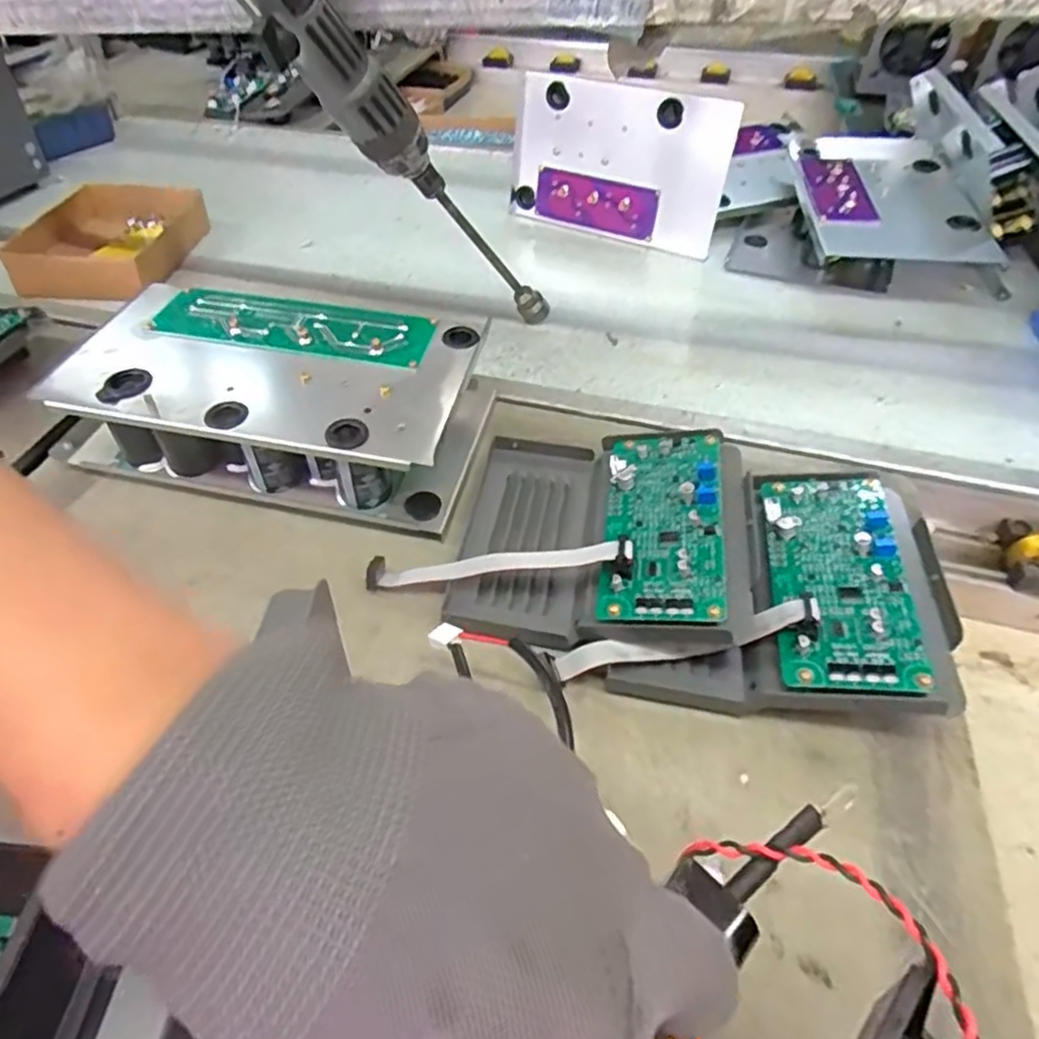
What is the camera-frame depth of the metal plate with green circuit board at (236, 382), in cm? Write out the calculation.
Edges: (72, 353), (458, 400)
Real size across the view: about 26.7 cm
Size in pixels = sqrt((458 - 72)^2 + (400 - 353)^2) = 389 px
Focal length: about 700 px
Depth = focal length * real size / size in pixels = 700 * 26.7 / 389 = 48.0 cm
